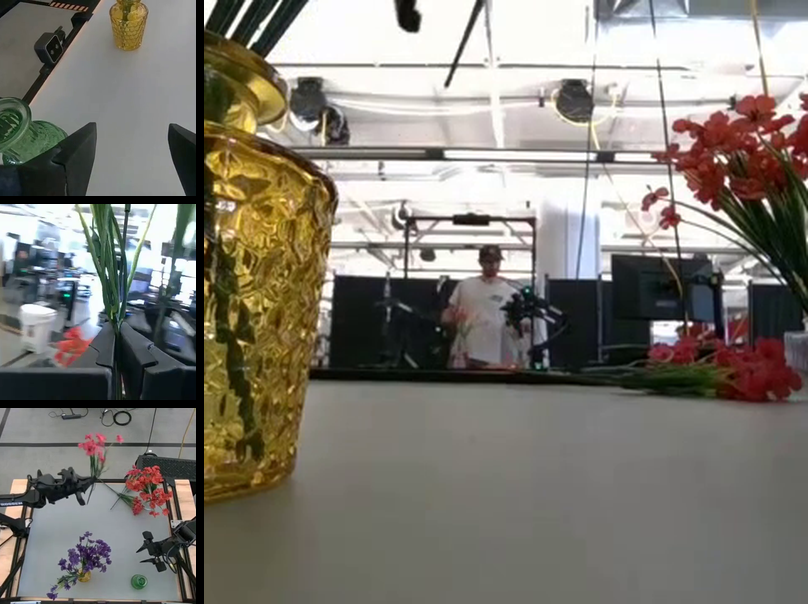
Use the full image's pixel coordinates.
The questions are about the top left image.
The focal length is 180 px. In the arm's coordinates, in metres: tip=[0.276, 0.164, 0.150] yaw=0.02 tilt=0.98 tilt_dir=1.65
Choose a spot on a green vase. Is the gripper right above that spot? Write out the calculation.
Green vase: at (7, 133)
Spot straight below the gripper: (135, 180)
Error right in the picture: about -0.106 m
Error up in the picture: about 0.012 m
Picture right, in the arm's axes = (cos(yaw), sin(yaw)) = (cos(0.02), sin(0.02)) = (1.000, 0.020)
Picture up, in the arm's axes = (-sin(yaw), cos(yaw)) = (-0.020, 1.000)
Move = error right * picture right + error up * picture up = -0.106 * (1.000, 0.020) + 0.012 * (-0.020, 1.000) = (-0.106, 0.010) m
Target = tip + move = (0.276, 0.164) + (-0.106, 0.010) = (0.170, 0.174) m
Length of the move = sqrt((-0.106)^2 + 0.010^2) = 0.106 m
Lined up (within 0.02 m)? 0.106 >= 0.02, so no
